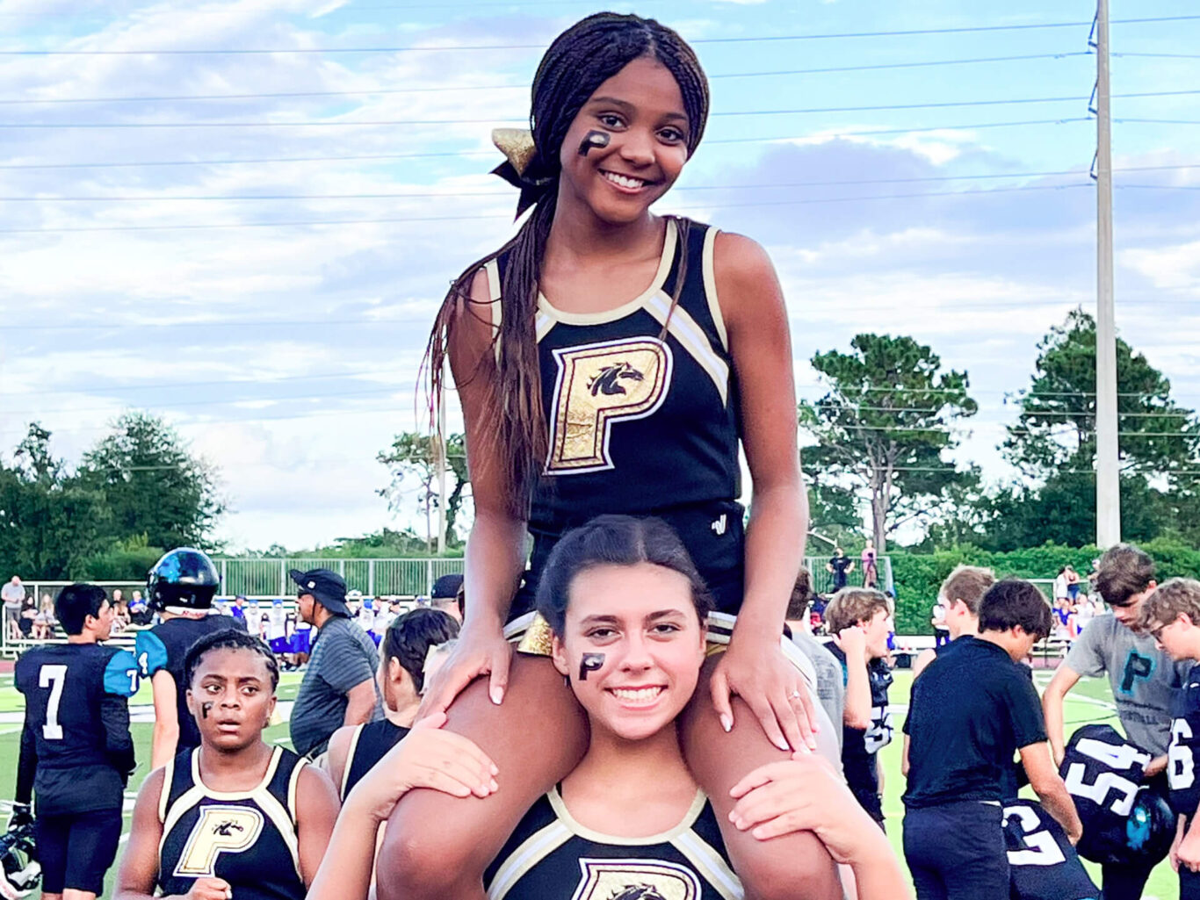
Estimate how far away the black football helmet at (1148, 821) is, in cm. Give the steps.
Edges: (1150, 787), (1150, 863)
Real span ≈ 34.5 cm
Span in pixels = 863 - 787 = 76 px
Focal length ≈ 1550 px
Distance = focal length * real span / span in pixels = 1550 * 34.5 / 76 = 703.6 cm
